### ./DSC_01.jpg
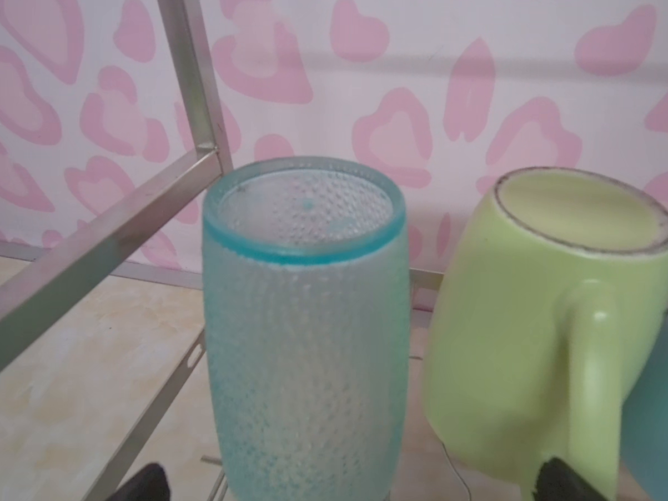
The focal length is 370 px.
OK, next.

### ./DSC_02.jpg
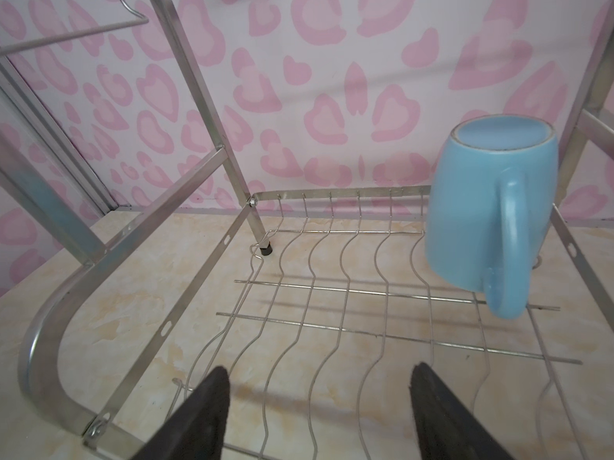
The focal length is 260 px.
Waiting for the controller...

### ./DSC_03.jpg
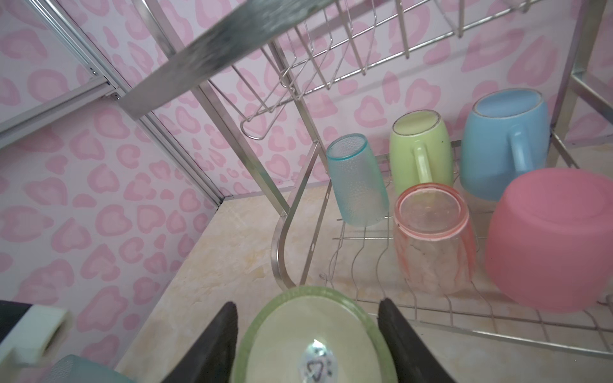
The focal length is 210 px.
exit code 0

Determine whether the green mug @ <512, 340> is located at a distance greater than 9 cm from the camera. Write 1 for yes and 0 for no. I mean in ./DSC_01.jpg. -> 1
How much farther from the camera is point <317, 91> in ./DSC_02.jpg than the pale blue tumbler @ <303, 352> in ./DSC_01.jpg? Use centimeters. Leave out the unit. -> 23
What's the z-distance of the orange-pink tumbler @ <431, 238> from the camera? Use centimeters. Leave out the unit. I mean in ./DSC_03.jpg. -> 19
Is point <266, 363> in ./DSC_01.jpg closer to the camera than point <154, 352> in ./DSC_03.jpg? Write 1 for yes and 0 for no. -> 1
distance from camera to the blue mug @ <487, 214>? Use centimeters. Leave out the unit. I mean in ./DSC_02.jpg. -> 16
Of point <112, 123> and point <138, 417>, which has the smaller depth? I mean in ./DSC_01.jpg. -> point <138, 417>
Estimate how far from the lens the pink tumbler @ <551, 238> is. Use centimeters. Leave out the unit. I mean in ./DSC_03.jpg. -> 14
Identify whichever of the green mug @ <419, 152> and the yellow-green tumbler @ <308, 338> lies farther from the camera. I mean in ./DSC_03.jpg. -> green mug
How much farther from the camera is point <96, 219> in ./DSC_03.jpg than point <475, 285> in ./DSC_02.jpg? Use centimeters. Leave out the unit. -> 30
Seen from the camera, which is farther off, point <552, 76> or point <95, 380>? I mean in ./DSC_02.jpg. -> point <95, 380>
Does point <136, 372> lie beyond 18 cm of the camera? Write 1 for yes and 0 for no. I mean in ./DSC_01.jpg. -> 1
